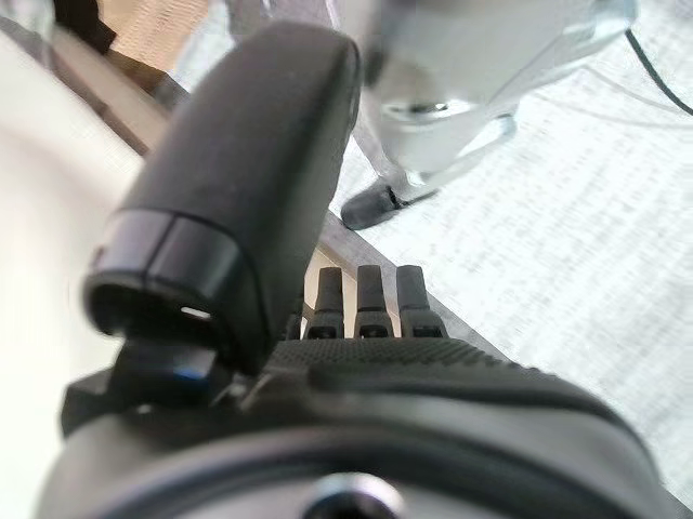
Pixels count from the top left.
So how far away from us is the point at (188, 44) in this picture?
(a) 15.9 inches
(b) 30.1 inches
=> b
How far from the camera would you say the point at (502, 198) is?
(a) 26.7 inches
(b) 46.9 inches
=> a
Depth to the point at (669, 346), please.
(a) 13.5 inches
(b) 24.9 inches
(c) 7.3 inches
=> b
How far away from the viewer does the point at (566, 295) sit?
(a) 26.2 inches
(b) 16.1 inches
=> a
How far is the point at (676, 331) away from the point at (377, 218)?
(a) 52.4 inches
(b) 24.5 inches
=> b
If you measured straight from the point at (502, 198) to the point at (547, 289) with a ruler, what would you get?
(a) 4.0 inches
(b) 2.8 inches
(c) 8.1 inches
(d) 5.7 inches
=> c
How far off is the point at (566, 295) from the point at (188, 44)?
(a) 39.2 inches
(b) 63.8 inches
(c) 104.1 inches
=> a
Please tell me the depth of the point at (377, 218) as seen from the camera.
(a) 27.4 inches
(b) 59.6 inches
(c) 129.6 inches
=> a
